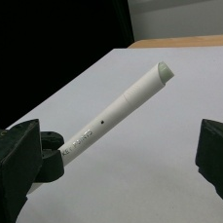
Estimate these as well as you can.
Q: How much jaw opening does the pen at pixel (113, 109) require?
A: 1.0 cm.
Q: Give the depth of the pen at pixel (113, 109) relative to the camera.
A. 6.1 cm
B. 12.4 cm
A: B. 12.4 cm
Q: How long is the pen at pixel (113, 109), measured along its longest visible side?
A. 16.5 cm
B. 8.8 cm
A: B. 8.8 cm
